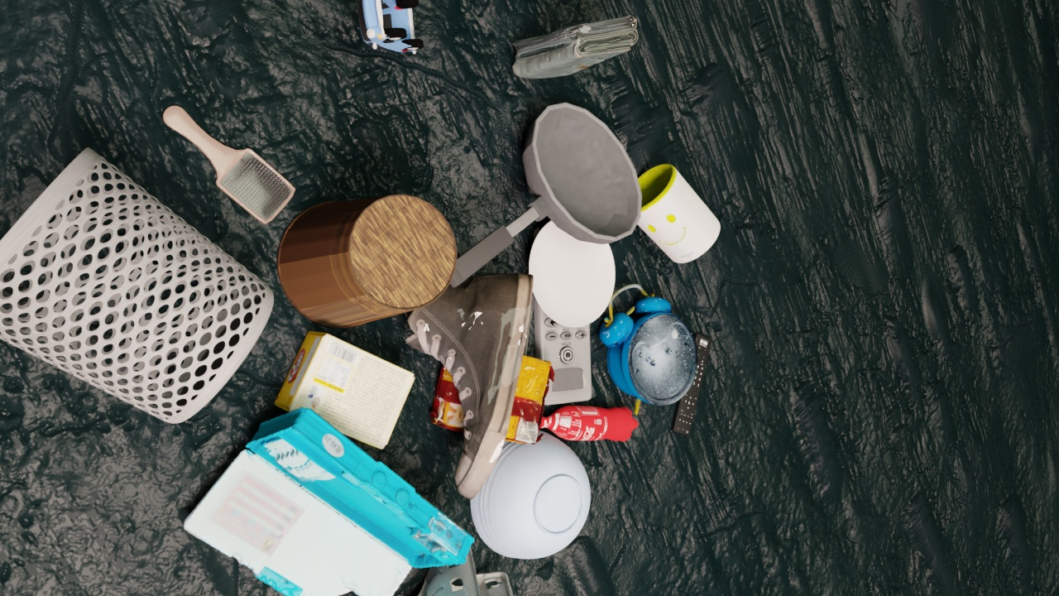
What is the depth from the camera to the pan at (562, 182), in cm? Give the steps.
Edge pixels: (560, 104), (457, 286)
True size parallel to the image plane ≈ 23.3 cm
Size in the image = √((560 − 457)² + (286 − 104)²) = 209 px
Focal length ≈ 760 px
Depth = focal length × true size / size in the image = 760 × 23.3 / 209 = 84.7 cm
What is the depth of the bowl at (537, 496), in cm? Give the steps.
Edge pixels: (542, 433), (541, 558)
True size parallel to the image plane ≈ 14.4 cm
Size in the image = √((542 − 541)² + (558 − 433)²) = 125 px
Depth = focal length × true size / size in the image = 760 × 14.4 / 125 = 87.6 cm
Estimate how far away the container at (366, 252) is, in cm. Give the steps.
Edge pixels: (277, 260), (456, 260)
True size parallel to the image plane ≈ 17.0 cm
Size in the image = 456 − 277 = 179 px
Depth = focal length × true size / size in the image = 760 × 17.0 / 179 = 72.2 cm
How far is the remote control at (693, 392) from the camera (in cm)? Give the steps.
Edge pixels: (705, 335), (680, 433)
True size parallel to the image plane ≈ 14.0 cm
Size in the image = √((705 − 680)² + (433 − 335)²) = 101 px
Depth = focal length × true size / size in the image = 760 × 14.0 / 101 = 105.3 cm
